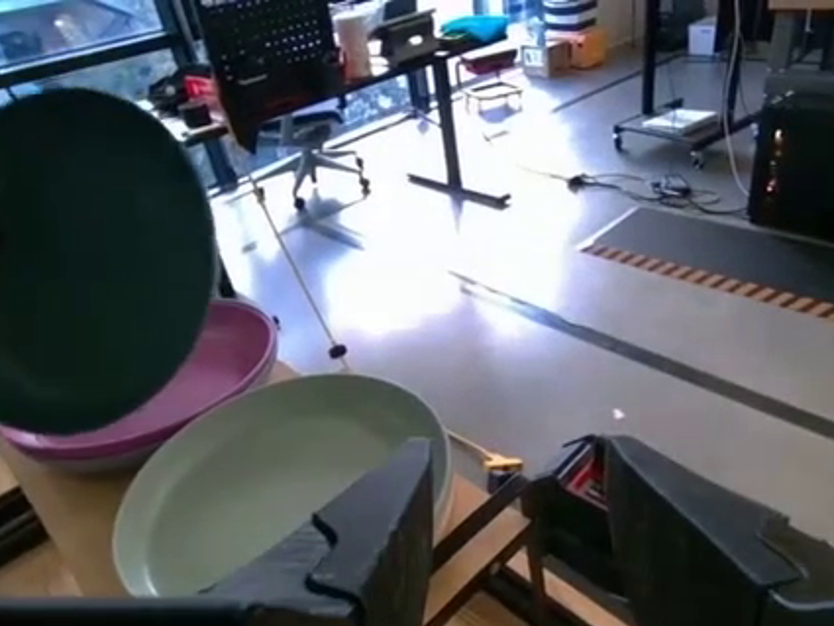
**Question:** Relative to where the hand is now, is the sage green plate seen at (240, 479) left or right?
**Answer:** left

**Question:** In the eye-in-hand camera, how far vertically is the sage green plate seen at (240, 479) from the gripper's approach line?
**Answer:** down: 15.1 cm

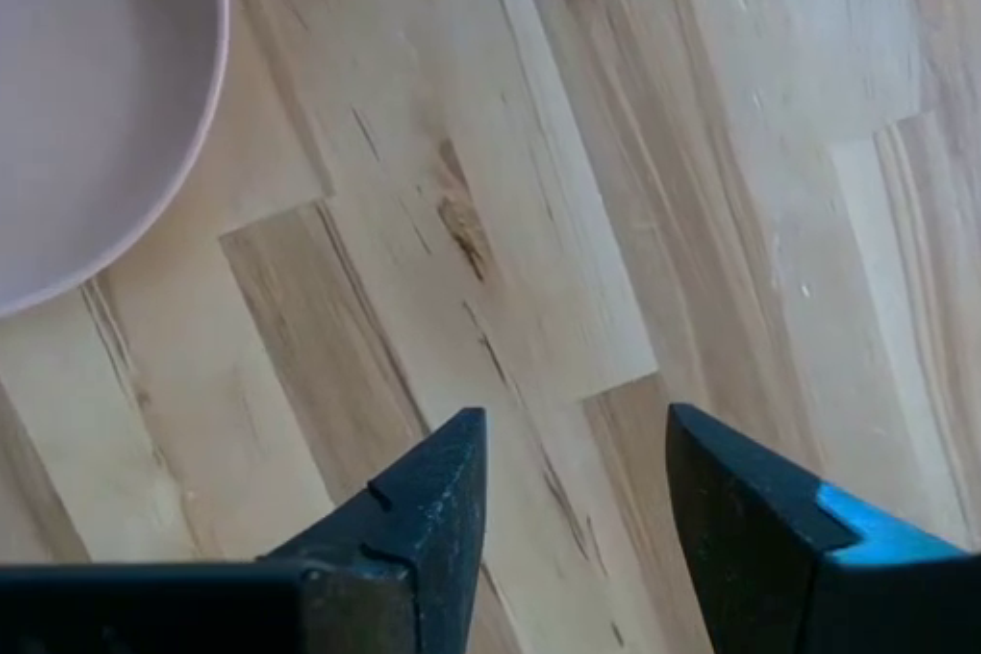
**Question:** Relative to where the hand is now, is the pink plate seen at (58, 77) left or right?
**Answer:** left

**Question:** In the eye-in-hand camera, how far vertically is the pink plate seen at (58, 77) from the gripper's approach line?
**Answer:** up: 6.1 cm

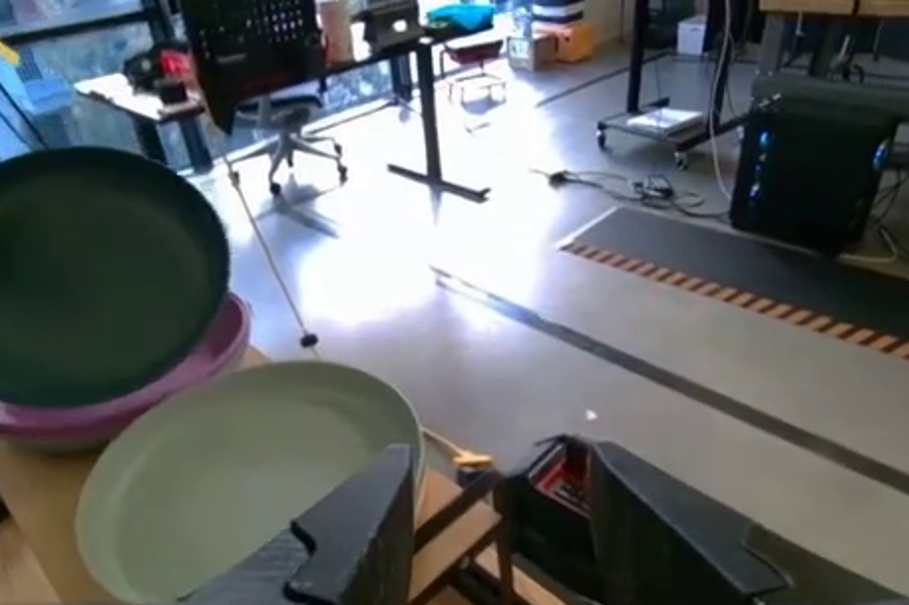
**Question:** Relative to where the hand is now, is the sage green plate seen at (229, 458) left or right?
**Answer:** left

